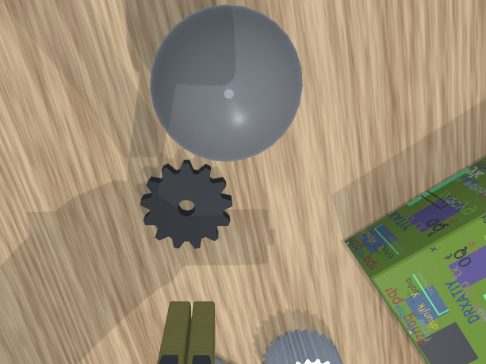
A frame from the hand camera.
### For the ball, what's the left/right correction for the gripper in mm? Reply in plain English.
Compared with the fingertips, the ball sits off to the side by 11 millimeters to the right.

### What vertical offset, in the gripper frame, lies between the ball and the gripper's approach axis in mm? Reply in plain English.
The up/down move of the end effector in its own frame that lines it up with the ball is 80 millimeters up.

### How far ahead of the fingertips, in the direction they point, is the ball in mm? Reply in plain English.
The gripper's remaining advance to be level with the ball is 6 millimeters.

